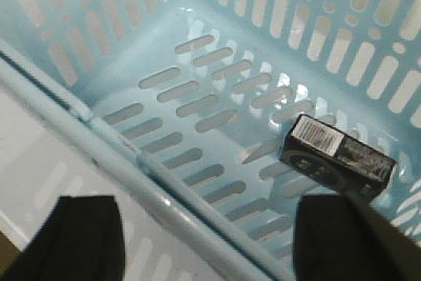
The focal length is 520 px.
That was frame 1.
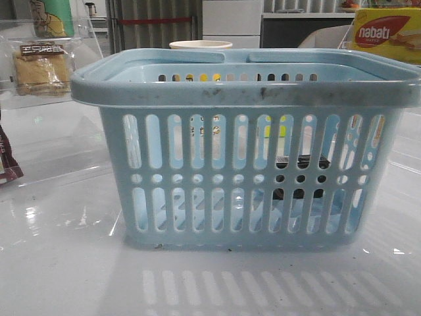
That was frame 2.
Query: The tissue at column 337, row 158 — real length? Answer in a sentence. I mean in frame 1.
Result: It's 7.3 centimetres long.
